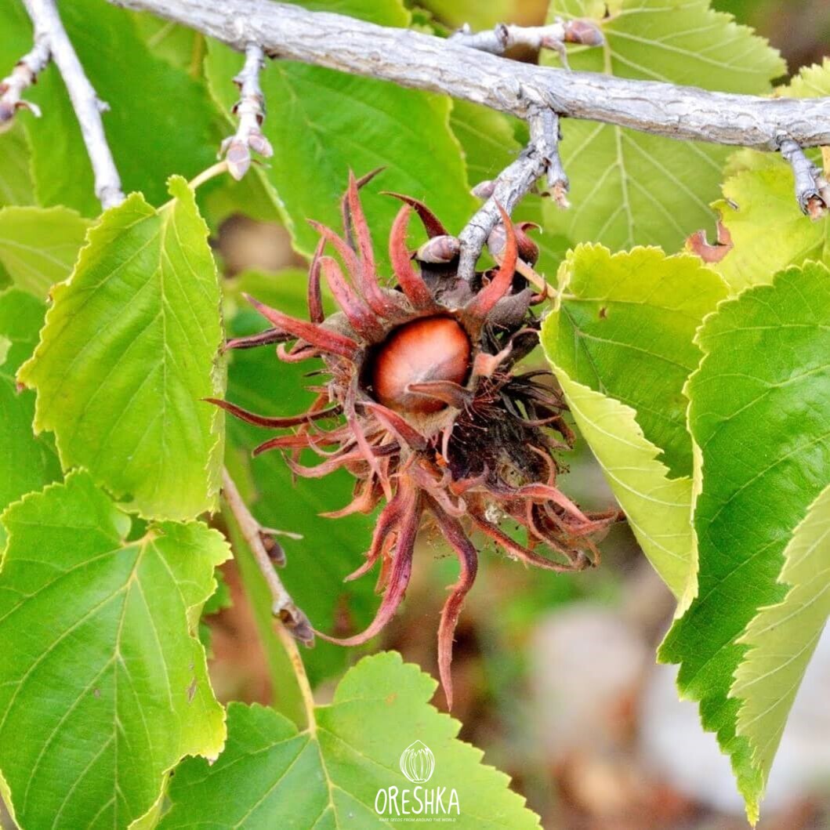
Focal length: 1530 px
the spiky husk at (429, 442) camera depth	22.2 cm
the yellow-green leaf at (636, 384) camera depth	23.7 cm
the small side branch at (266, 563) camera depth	28.6 cm
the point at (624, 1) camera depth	31.1 cm
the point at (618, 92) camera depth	25.1 cm
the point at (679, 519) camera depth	22.4 cm
